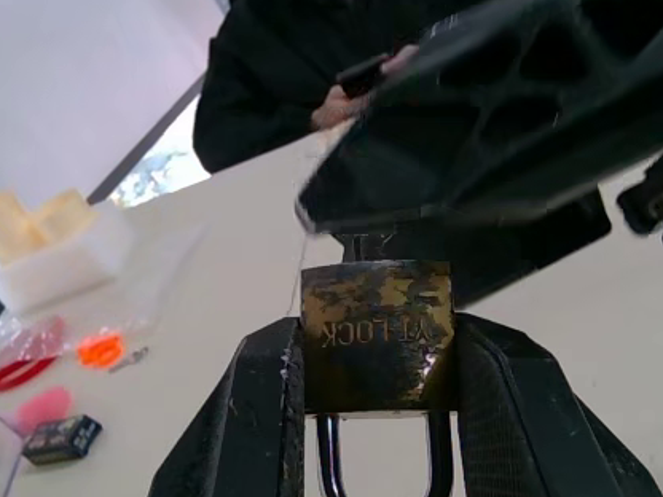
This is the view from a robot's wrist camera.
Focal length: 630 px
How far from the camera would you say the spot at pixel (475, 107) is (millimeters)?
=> Somewhere near 70 millimeters.
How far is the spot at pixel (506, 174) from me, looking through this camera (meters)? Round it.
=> Roughly 0.07 meters from the viewpoint.
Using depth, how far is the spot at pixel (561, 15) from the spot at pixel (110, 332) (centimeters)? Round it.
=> The distance is about 51 centimeters.
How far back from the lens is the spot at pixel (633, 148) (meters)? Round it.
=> The spot at pixel (633, 148) sits about 0.07 meters away.
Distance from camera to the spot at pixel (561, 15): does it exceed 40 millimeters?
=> yes
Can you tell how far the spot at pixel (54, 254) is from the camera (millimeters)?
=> Looks like 588 millimeters.
